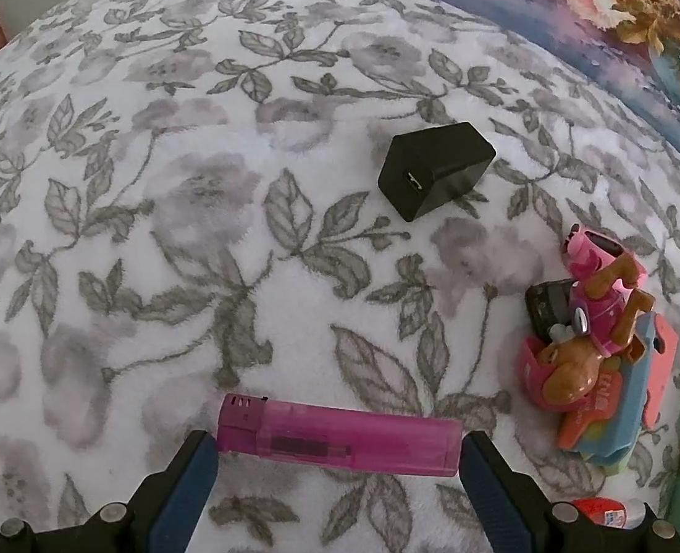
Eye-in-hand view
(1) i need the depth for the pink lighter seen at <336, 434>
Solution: 10.6 cm
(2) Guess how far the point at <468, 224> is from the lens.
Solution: 20.2 cm
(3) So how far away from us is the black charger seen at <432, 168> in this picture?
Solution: 16.9 cm
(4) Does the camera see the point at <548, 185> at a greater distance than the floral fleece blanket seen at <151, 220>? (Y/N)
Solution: Y
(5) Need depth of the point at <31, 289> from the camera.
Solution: 16.4 cm
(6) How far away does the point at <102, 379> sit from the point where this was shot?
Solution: 15.0 cm
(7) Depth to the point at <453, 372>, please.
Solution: 16.8 cm
